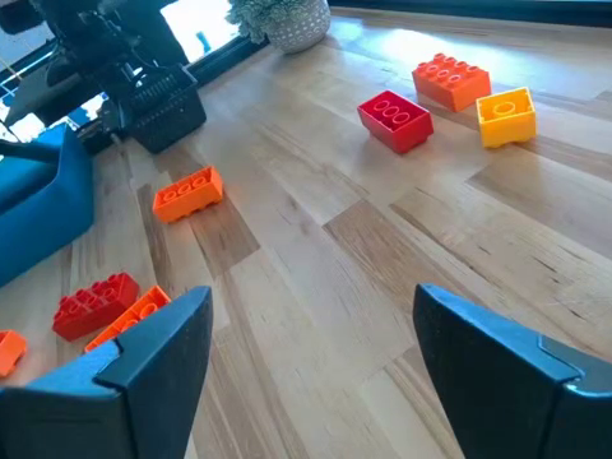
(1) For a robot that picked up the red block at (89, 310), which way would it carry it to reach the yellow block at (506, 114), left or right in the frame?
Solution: Right
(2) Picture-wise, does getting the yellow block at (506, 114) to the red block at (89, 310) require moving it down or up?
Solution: Down
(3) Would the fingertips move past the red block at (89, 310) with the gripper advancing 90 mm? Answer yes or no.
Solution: No
